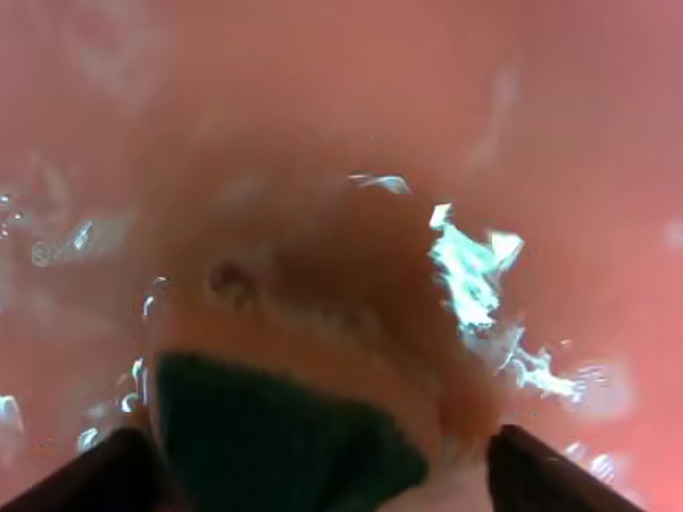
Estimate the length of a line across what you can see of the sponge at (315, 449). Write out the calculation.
True span ≈ 4.4 cm
Opposite edges: (162, 449), (415, 449)
Span in the image = 415 - 162 = 253 px
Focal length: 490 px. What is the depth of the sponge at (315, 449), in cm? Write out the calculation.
Distance = focal length * true span / span in the image = 490 * 4.4 / 253 = 8.5 cm
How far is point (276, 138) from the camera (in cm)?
7.7
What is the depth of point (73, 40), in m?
0.07
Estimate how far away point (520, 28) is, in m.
0.08
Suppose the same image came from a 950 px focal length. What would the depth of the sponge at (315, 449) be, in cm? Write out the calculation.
Distance = focal length * true span / span in the image = 950 * 4.4 / 253 = 16.5 cm
